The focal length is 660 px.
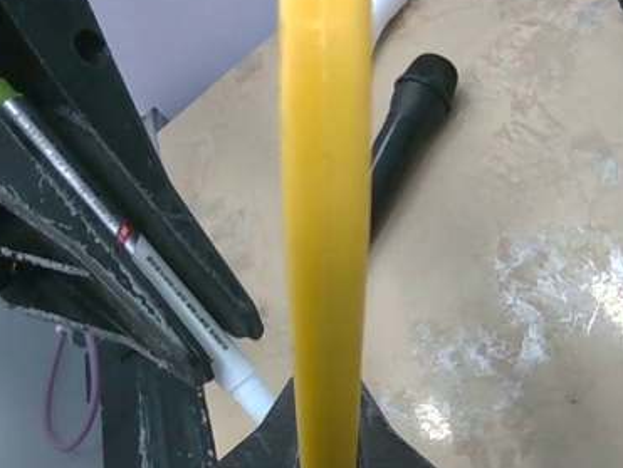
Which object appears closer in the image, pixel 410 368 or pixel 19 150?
pixel 19 150

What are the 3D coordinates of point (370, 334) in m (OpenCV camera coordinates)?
(0.042, 0.073, 0.469)

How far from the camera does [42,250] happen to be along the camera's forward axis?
17.0 centimetres

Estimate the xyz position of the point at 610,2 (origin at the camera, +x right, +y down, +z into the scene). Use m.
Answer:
(0.230, -0.177, 0.518)

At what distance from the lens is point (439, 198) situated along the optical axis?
506mm

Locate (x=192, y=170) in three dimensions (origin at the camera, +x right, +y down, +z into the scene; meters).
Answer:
(-0.133, -0.070, 0.760)

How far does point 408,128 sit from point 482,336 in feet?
0.617

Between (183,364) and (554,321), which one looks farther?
(554,321)

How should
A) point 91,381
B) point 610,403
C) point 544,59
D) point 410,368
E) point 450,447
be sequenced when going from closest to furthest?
point 610,403, point 450,447, point 410,368, point 544,59, point 91,381

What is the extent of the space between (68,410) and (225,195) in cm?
26.2

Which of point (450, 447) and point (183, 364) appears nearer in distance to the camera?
point (183, 364)

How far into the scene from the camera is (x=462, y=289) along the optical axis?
44.4 centimetres

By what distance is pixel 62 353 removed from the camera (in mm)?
690

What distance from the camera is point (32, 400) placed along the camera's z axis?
67.7cm

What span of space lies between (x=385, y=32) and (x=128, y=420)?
445mm

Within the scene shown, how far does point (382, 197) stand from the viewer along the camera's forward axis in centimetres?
51.6

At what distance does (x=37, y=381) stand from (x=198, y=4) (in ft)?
1.554

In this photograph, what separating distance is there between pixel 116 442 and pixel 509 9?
50.5 cm

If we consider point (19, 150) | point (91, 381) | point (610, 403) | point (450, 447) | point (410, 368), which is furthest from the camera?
point (91, 381)

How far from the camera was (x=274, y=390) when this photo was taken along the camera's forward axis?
493 millimetres

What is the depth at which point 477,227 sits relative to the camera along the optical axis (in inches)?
18.39

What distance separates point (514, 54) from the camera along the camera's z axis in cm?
54.8

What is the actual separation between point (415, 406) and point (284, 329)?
14.7cm
